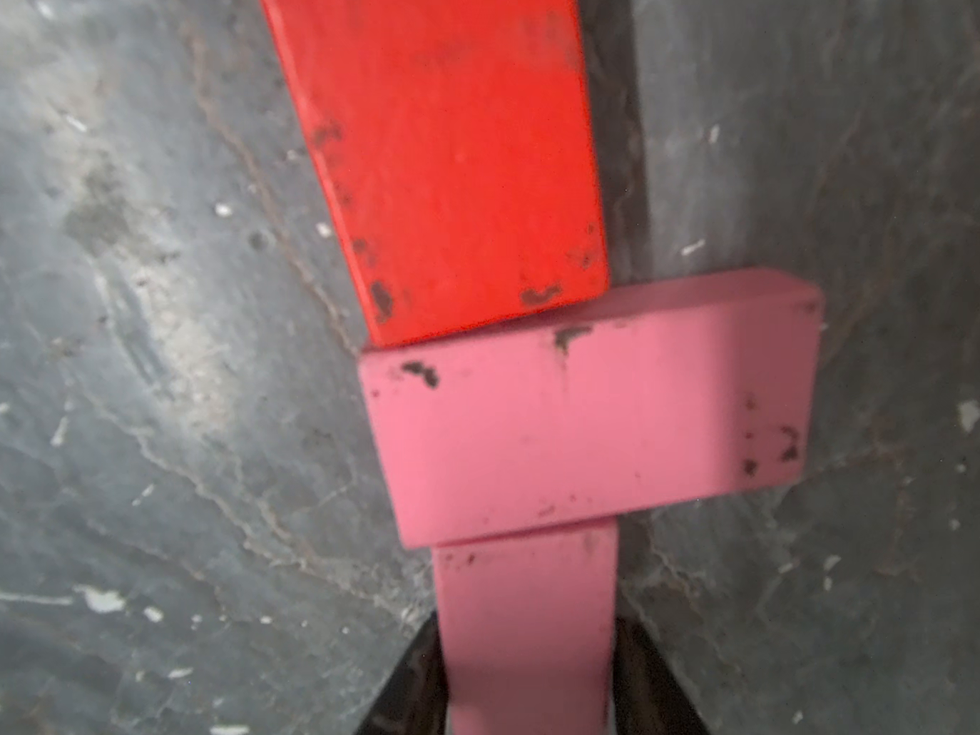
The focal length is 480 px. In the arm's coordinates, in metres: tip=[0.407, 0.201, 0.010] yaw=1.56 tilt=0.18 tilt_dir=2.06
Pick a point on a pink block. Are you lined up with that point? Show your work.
Pink block: at (528, 676)
Spot straight below the gripper: (541, 640)
Gap right in the picture: about -0.004 m
Gap up in the picture: about 0.009 m (measured parallel to the ground, though from here the point appears below the landing spot)
Picture right, in the arm's axes = (cos(yaw), sin(yaw)) = (cos(1.56), sin(1.56)) = (0.011, 1.000)
Picture up, in the arm's axes = (-sin(yaw), cos(yaw)) = (-1.000, 0.011)
Move = gap right * picture right + gap up * picture up = -0.004 * (0.011, 1.000) + 0.009 * (-1.000, 0.011) = (-0.009, -0.004) m
Goal = tip + move = (0.407, 0.201) + (-0.009, -0.004) = (0.398, 0.197) m
Length of the move = sqrt((-0.009)^2 + (-0.004)^2) = 0.010 m
Lined up (within 0.02 m)? 0.010 < 0.02, so yes
